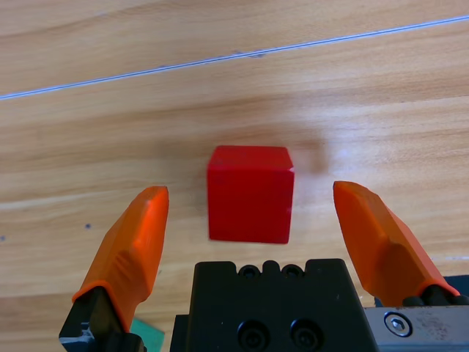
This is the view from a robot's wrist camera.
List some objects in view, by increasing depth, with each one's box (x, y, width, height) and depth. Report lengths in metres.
dark blue object: [374, 275, 95, 32], 0.190 m
green block: [130, 319, 34, 33], 0.222 m

